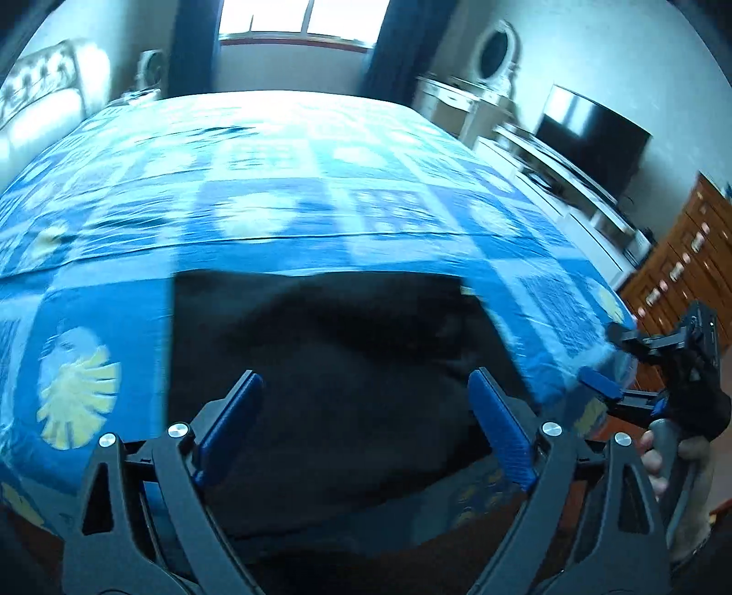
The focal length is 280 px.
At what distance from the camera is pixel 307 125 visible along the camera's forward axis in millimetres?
712

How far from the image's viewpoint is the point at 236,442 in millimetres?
83

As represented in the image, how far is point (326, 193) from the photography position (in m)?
0.44

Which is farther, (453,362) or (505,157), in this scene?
(505,157)

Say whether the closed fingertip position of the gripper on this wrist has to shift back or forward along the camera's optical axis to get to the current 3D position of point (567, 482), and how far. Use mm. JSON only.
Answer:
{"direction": "back", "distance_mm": 85}

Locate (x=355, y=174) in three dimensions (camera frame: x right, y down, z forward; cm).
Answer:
(-2.1, -23.7, 51.6)

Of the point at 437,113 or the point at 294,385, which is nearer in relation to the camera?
the point at 294,385

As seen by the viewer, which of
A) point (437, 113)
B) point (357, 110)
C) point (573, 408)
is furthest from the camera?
point (437, 113)

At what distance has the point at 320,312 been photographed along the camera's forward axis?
0.746ft

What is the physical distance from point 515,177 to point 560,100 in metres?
0.72

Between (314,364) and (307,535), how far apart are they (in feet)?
0.42

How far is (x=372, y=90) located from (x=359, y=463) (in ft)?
10.16

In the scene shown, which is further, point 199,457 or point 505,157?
point 505,157

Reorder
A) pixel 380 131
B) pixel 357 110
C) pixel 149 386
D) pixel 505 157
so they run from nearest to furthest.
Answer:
pixel 149 386 → pixel 380 131 → pixel 357 110 → pixel 505 157

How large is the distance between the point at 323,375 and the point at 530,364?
248 millimetres

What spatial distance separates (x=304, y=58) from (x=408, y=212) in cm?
272.4

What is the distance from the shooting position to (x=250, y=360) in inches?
7.84

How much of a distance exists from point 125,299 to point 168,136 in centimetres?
61.9

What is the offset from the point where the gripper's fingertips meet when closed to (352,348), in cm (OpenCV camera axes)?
(-1.1, 0.6, 8.8)

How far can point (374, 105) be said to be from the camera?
117.9 centimetres

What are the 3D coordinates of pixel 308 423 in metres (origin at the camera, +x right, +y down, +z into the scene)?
(-0.039, 0.087, 0.176)

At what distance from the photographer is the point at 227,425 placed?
0.08m

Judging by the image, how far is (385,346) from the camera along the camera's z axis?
223mm

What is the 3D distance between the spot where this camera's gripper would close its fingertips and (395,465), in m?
0.09

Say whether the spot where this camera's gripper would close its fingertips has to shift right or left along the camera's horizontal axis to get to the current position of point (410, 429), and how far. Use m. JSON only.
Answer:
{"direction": "right", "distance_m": 0.032}

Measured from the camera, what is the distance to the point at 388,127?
873 mm

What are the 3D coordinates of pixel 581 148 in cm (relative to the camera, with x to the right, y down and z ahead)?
(131.8, -90.3, 116.4)
